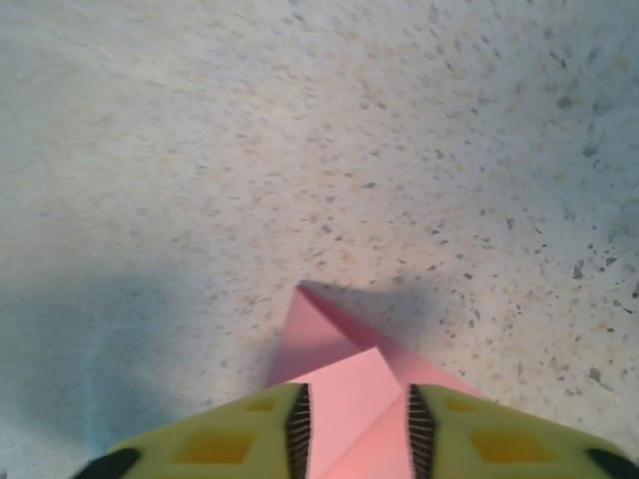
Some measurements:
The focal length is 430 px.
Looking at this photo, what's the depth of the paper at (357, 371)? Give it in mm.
160
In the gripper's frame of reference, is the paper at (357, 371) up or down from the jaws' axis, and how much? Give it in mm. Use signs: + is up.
-41
